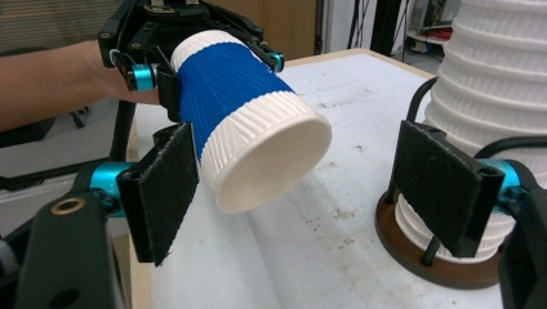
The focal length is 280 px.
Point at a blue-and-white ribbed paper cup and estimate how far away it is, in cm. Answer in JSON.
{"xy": [262, 134], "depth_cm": 11.8}
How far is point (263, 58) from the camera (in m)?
0.191
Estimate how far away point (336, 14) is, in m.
1.892
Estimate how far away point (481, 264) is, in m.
0.207
